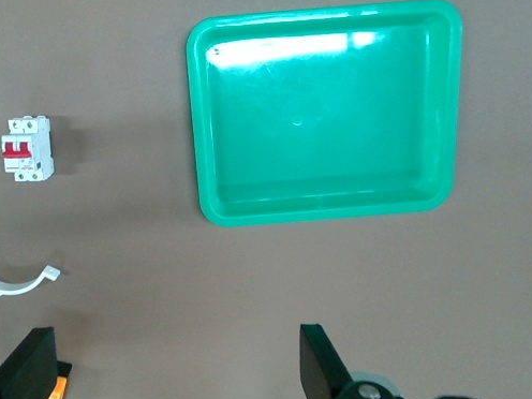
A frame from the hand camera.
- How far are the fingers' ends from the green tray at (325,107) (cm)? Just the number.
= 44.4
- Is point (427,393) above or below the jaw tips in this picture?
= below
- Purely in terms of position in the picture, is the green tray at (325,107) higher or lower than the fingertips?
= higher
